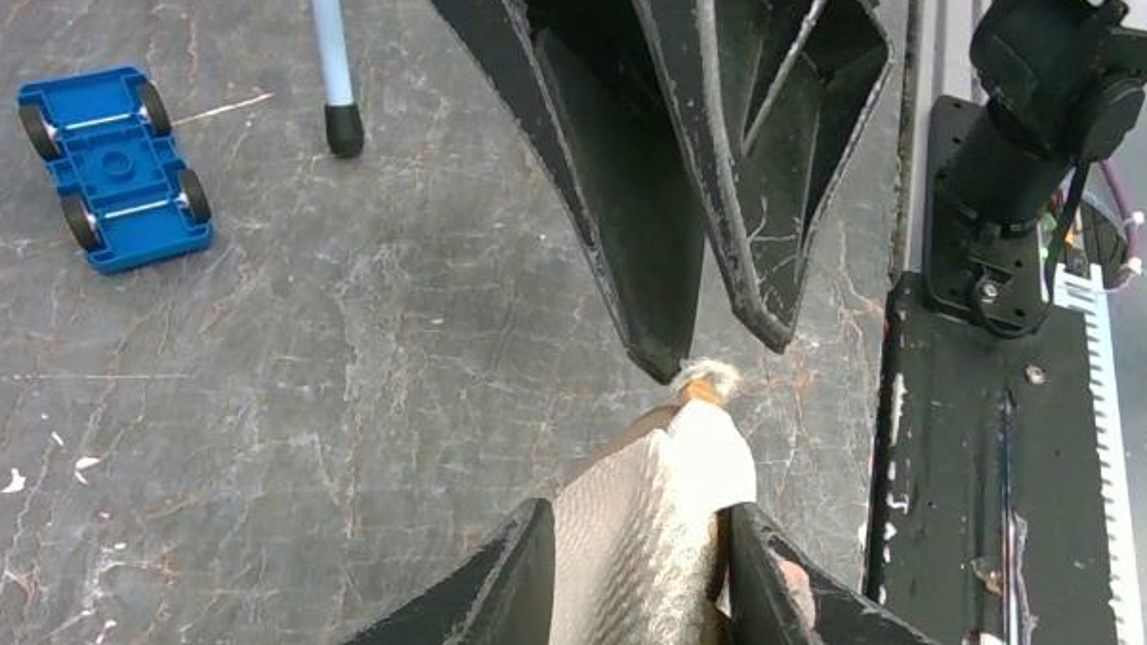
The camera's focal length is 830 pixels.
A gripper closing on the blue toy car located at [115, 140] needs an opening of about six centimetres.
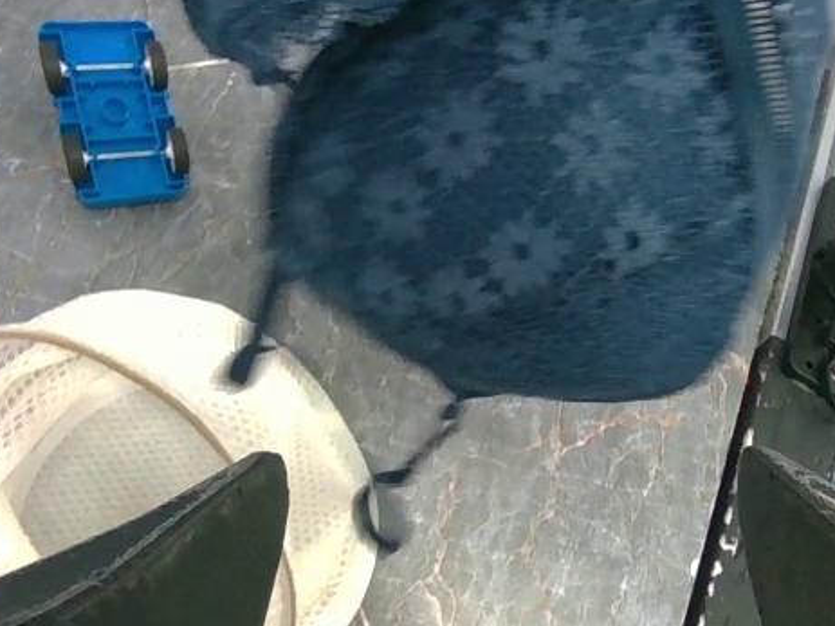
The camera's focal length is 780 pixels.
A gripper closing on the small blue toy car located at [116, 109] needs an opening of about five centimetres.
